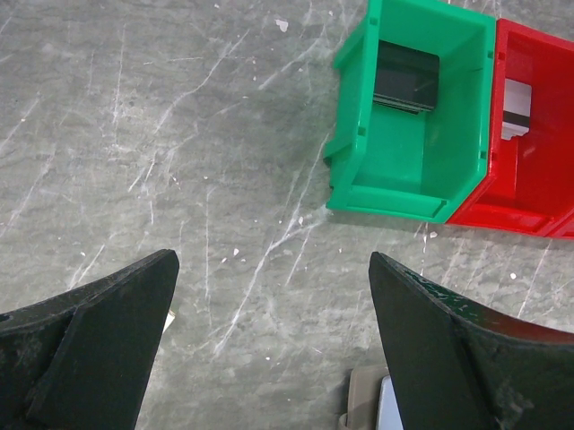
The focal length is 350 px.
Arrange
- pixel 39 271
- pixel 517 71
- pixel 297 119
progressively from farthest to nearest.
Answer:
1. pixel 517 71
2. pixel 297 119
3. pixel 39 271

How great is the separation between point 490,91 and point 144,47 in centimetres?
30.2

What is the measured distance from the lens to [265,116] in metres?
0.330

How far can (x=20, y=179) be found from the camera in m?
0.280

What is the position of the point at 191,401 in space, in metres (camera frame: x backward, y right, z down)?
(-0.303, -0.082, 0.161)

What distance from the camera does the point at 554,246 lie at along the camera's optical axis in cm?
40.4

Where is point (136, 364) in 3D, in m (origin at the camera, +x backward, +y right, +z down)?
(-0.115, -0.050, 0.049)

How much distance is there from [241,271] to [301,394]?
0.423ft

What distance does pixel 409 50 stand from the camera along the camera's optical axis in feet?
1.114

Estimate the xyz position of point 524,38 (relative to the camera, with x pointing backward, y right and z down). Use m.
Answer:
(-0.310, 0.213, -0.159)

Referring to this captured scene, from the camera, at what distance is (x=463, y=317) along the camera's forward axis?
0.273ft

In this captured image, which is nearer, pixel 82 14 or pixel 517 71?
pixel 82 14

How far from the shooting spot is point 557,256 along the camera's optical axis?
404 millimetres

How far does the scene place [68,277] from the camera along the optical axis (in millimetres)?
285

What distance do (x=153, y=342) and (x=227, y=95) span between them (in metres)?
0.251

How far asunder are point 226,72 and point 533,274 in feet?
1.303

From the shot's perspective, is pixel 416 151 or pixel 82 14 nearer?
pixel 82 14

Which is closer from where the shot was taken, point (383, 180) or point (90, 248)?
point (90, 248)

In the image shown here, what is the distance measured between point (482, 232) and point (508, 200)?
5.0cm

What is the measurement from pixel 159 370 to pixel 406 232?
0.874 feet

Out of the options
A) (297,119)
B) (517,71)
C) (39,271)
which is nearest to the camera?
(39,271)

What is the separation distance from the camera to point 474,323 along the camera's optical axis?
79 millimetres

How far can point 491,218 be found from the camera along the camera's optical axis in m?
0.335
